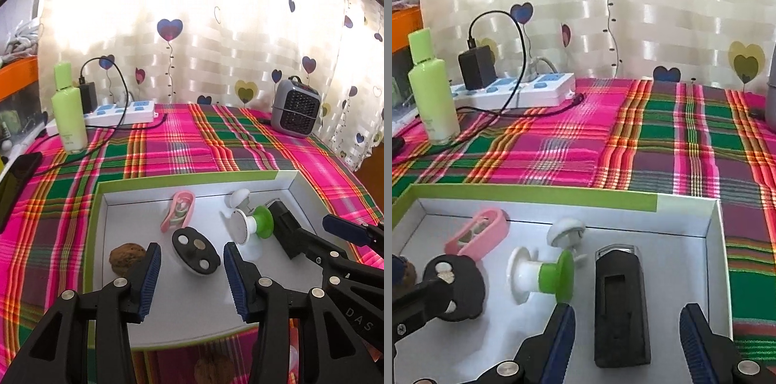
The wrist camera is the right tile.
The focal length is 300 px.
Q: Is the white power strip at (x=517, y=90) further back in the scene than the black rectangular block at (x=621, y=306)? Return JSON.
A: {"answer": true}
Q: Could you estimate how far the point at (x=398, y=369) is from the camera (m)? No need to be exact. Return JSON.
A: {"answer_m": 0.13}
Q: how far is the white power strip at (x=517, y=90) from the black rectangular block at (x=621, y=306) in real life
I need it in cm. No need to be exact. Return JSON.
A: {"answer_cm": 35}
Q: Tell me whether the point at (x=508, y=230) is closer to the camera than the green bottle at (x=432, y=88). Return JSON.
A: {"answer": true}
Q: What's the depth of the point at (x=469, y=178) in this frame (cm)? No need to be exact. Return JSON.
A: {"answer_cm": 28}
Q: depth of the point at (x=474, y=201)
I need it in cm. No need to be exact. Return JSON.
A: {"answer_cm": 22}
